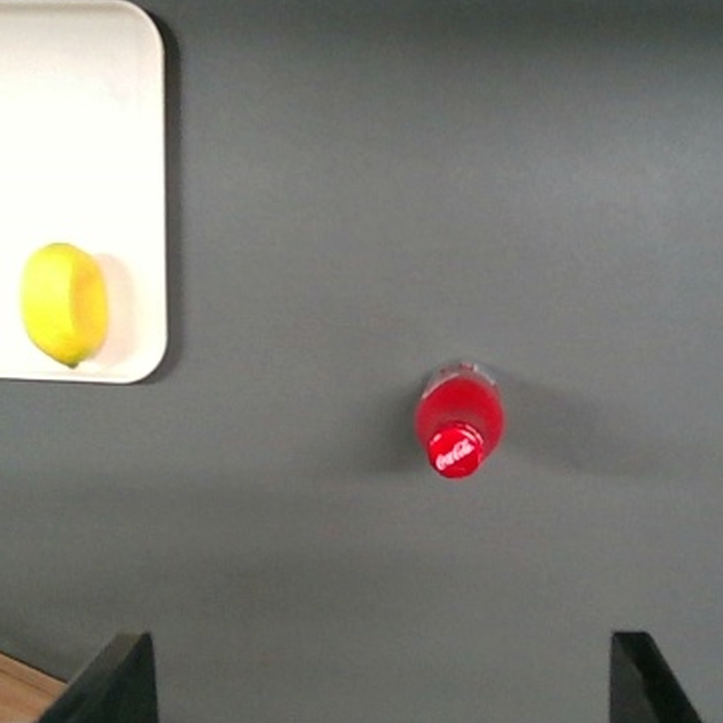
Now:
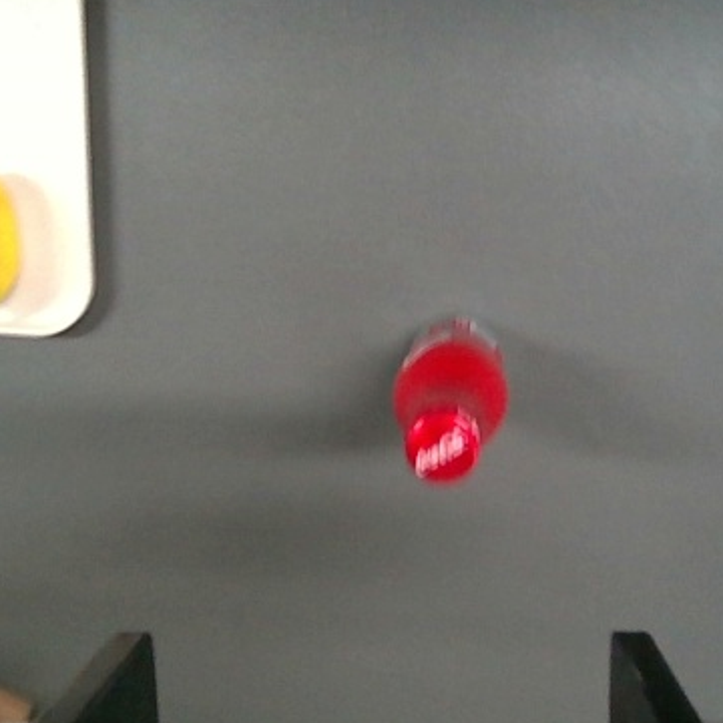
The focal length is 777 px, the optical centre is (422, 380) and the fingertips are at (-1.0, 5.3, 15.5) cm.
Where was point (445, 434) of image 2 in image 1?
[457, 443]
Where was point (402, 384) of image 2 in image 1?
[422, 410]
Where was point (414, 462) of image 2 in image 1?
[435, 463]
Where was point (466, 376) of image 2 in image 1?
[472, 402]
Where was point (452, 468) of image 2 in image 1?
[463, 468]
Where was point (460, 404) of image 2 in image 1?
[468, 422]
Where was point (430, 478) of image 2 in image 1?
[447, 476]
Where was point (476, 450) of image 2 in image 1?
[481, 456]
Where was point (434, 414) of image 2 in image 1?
[448, 429]
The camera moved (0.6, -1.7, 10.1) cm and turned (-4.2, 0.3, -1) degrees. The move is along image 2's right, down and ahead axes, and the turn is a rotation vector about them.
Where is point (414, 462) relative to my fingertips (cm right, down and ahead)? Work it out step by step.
Same point in image 1: (435, 463)
Lens distortion: small
Without the rotation = (435, 463) rotated by (4.2, -0.3, 1) degrees = (430, 406)
Parallax in y = 406 - 462 = -56 px
Pixels from centre = 406 - 380 = 26 px
Depth = (focal length * move down - pixels from centre * move ahead) / parallax = (777 * (-1.7) - 26 * 10.1) / (-56) = (-1320.9 - 262.6) / (-56) = -1583.5 / (-56) = 28.3 cm
Right of the camera = (x - centre x) * depth / focal length = (414 - 422) * 28.3 / 777 = -0.3 cm
Down from the camera = (y - centre y) * depth / focal length = (462 - 380) * 28.3 / 777 = 3.0 cm
Offset = (right, down, depth) - fingertips = (-0.3, 3.0, 28.3) - (-1.0, 5.3, 15.5) = (0.7, -2.3, 12.8) cm
If I closed now, would that point be between the fingertips? no
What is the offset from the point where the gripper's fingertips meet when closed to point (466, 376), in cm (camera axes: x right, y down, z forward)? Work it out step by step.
Same point in image 1: (472, 402)
Lens distortion: small
Without the rotation = (472, 402) rotated by (4.2, -0.3, 1) degrees = (468, 346)
Parallax in y = 346 - 376 = -30 px
Pixels from centre = 346 - 380 = -34 px
Depth = (focal length * move down - pixels from centre * move ahead) / parallax = (777 * (-1.7) - (-34) * 10.1) / (-30) = (-1320.9 - (-343.4)) / (-30) = -977.5 / (-30) = 32.6 cm
Right of the camera = (x - centre x) * depth / focal length = (466 - 422) * 32.6 / 777 = 1.8 cm
Down from the camera = (y - centre y) * depth / focal length = (376 - 380) * 32.6 / 777 = -0.2 cm
Offset = (right, down, depth) - fingertips = (1.8, -0.2, 32.6) - (-1.0, 5.3, 15.5) = (2.8, -5.5, 17.1) cm
If I closed now, would that point be between the fingertips? no
